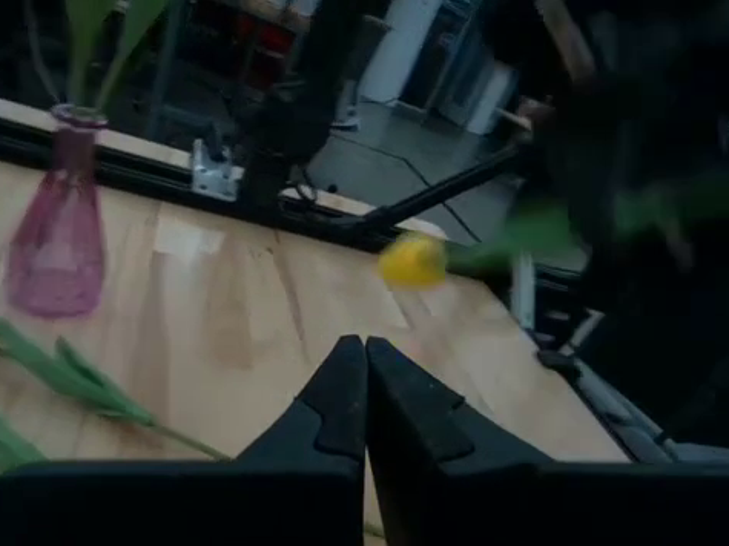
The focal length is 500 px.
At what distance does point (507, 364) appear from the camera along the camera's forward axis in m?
0.580

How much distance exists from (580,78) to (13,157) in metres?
0.544

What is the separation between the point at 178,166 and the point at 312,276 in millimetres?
241

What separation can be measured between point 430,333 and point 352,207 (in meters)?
0.285

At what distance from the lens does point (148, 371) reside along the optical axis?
0.344 m

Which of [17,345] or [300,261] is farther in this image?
[300,261]

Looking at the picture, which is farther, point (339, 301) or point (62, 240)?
point (339, 301)

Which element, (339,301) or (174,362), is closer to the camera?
(174,362)

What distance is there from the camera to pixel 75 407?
295 millimetres

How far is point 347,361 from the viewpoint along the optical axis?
0.091 m

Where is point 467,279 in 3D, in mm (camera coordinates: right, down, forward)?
(150, 10, 749)

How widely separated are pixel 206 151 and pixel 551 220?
0.581m

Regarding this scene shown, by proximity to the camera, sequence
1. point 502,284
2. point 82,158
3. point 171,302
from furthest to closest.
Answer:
point 502,284, point 171,302, point 82,158

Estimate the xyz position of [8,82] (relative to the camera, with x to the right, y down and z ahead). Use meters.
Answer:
(-1.806, -0.971, 2.369)

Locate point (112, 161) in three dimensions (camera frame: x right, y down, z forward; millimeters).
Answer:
(-298, -132, 565)

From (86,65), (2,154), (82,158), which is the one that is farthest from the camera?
(2,154)

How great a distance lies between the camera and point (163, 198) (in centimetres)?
56.7

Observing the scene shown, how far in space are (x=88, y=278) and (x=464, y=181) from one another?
0.481 metres

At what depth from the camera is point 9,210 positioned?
0.432m

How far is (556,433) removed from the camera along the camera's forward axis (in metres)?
0.501

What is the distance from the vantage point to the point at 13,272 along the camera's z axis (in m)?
0.336

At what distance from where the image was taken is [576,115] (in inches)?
9.20

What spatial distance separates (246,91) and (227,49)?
0.850ft
